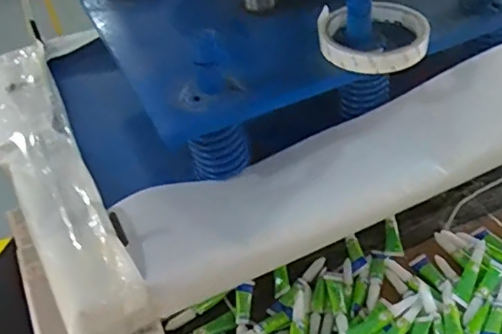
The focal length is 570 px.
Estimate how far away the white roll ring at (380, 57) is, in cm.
47.2
